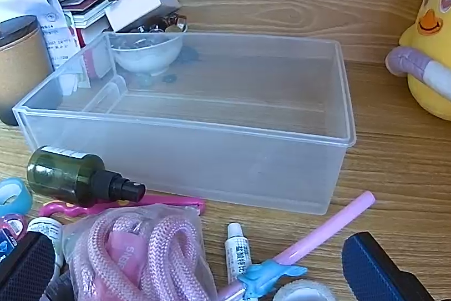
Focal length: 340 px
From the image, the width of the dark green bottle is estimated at 38 millimetres.
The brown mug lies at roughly 326 millimetres from the camera.
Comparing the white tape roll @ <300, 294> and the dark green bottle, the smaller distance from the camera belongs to the white tape roll.
